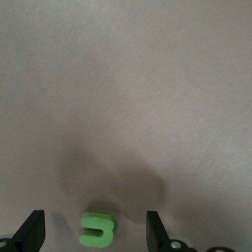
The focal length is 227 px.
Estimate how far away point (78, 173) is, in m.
0.162
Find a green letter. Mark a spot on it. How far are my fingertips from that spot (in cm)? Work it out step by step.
Where the fingertips would meet: pixel (95, 227), depth ≈ 16.4 cm
Green letter: pixel (97, 229), depth ≈ 15.9 cm
Forward = object depth - fingertip depth = 15.9 - 16.4 = -0.5 cm
Right of the fingertips ≈ 0.2 cm
Down from the fingertips ≈ -0.1 cm
Straight-line distance = √(forward² + right² + down²) = √((-0.5)² + 0.2² + (-0.1)²) = 0.5 cm
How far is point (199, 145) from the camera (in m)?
0.153
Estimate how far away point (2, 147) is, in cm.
16.3
